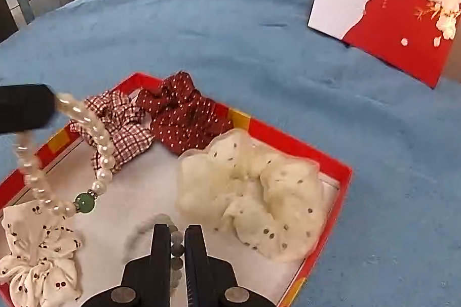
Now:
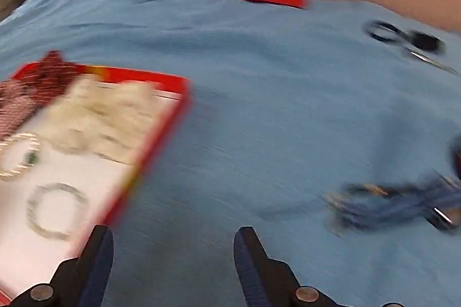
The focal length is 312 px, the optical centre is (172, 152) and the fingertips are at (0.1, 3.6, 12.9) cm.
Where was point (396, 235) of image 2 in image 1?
out of view
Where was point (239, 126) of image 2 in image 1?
[384, 233]
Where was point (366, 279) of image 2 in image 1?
out of view
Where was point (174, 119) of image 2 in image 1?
[333, 215]
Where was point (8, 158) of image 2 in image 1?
[113, 206]
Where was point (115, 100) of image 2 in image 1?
[268, 172]
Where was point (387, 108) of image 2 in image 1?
out of view
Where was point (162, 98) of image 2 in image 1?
[322, 184]
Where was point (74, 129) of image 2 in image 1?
[218, 201]
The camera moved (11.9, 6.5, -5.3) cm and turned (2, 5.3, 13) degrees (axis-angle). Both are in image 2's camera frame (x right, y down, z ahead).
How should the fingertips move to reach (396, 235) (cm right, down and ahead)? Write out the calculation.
Same point in image 1: out of view, so can't triangulate
Depth by eye ≈ 18.6 cm
Right of the camera ≈ 17.0 cm
Down from the camera ≈ 6.3 cm
From the fingertips = (right, down, depth) - fingertips = (17.0, 6.3, 18.6) - (0.1, 3.6, 12.9) = (16.9, 2.7, 5.7) cm
Would closing now pinch that exact spot? no
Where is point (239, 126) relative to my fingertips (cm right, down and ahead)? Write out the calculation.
Same point in image 1: (384, 233)
Lens distortion: too large to triangulate
Depth by eye ≈ 29.0 cm
Right of the camera = (x - centre x) * depth / focal length = (239 - 172) * 29.0 / 312 = 6.2 cm
Down from the camera = (y - centre y) * depth / focal length = (126 - 152) * 29.0 / 312 = -2.4 cm
From the fingertips = (right, down, depth) - fingertips = (6.2, -2.4, 29.0) - (0.1, 3.6, 12.9) = (6.1, -6.0, 16.1) cm
Would closing now pinch that exact spot? no
